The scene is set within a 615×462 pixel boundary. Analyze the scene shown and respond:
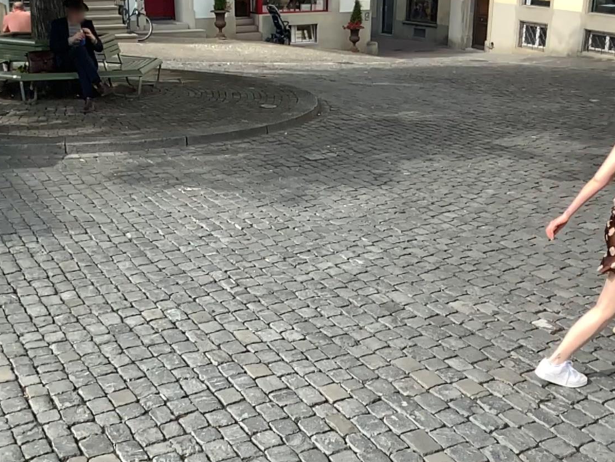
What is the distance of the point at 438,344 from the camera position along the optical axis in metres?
4.99

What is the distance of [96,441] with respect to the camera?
3979 millimetres

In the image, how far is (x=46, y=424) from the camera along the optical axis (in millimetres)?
4085

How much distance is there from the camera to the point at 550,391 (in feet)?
14.9

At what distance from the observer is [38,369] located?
14.9 feet

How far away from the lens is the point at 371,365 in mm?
4754

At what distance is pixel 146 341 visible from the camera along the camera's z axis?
4.90 metres

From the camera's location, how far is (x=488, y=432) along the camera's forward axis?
4166 millimetres
